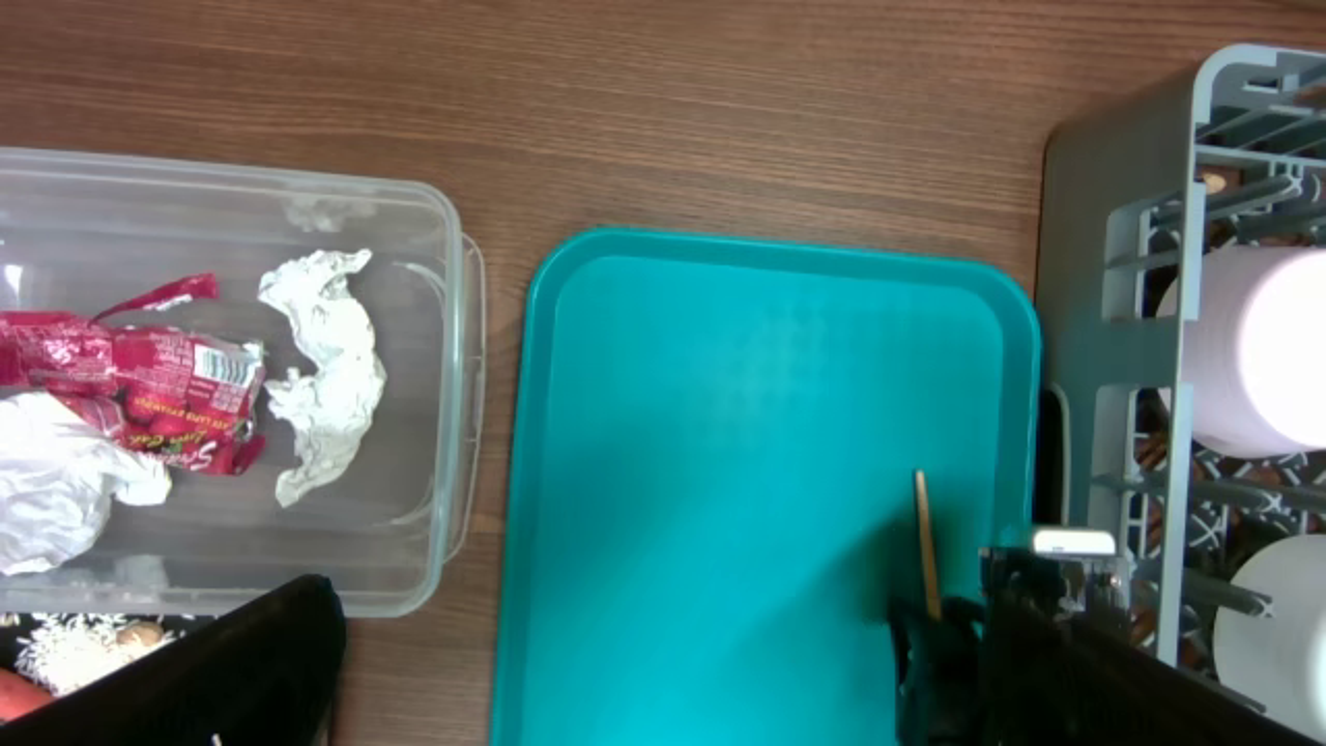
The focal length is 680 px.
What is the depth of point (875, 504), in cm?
40.4
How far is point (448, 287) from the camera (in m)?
0.290
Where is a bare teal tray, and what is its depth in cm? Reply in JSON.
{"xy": [757, 374], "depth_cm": 40.0}
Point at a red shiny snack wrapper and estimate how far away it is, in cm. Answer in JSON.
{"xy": [158, 384], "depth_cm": 34.7}
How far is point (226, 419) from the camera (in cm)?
34.8
